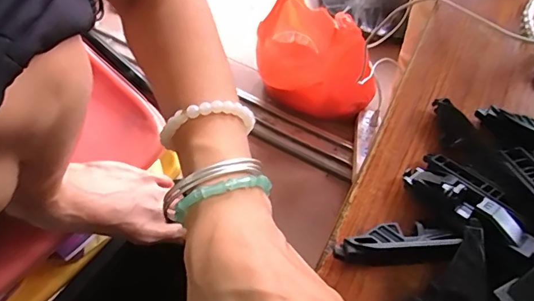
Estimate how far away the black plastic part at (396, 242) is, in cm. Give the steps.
Edge pixels: (334, 246), (460, 243)
True size ≈ 7.0 cm
Size in the image = √((460 − 334)² + (246 − 243)²) = 126 px
Focal length ≈ 450 px
Distance from the camera = focal length × true size / size in the image = 450 × 7.0 / 126 = 25.0 cm
